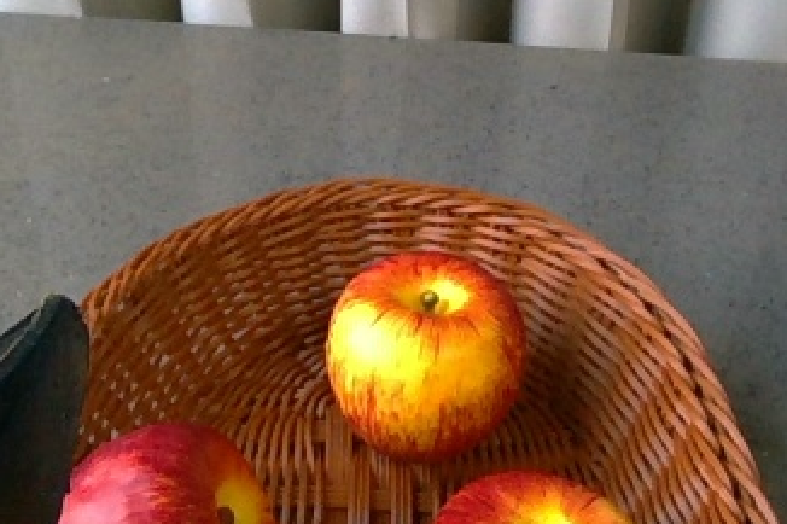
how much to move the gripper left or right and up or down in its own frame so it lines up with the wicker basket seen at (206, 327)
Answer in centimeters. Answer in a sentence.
Aligning the claw with the wicker basket seen at (206, 327) in the tool frame takes 8.0 cm left and 19.9 cm down.
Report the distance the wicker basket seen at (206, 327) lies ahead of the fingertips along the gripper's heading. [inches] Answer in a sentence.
Along the gripper's pointing direction, the wicker basket seen at (206, 327) lies ahead of the fingertips by 8.9 in.
